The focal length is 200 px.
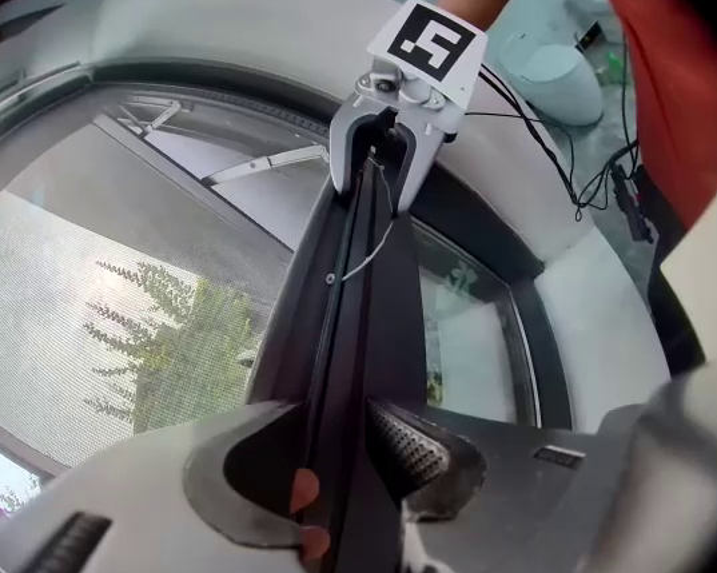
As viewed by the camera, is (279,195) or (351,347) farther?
(279,195)

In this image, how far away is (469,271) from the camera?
60.9 cm

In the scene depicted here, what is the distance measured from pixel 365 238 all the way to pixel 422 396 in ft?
0.41

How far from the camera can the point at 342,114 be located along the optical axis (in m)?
0.17

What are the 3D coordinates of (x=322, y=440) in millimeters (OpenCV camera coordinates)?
(-17, 80, 87)

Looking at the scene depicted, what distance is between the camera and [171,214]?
360mm

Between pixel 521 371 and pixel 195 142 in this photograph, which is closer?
pixel 195 142

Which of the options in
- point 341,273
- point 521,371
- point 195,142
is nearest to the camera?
point 341,273

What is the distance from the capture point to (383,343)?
0.13 m

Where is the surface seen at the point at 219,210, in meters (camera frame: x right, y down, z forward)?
(-0.349, -0.201, 0.432)

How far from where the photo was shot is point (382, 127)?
0.18 m

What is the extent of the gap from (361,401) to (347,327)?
44 millimetres

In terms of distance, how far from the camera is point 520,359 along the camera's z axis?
0.51m

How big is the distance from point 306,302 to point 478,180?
1.586 feet

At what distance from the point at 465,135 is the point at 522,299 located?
0.52m

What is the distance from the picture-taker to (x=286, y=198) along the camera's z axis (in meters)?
0.46

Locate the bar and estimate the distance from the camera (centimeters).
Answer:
[349,345], 11.5 centimeters

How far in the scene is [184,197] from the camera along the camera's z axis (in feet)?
1.27
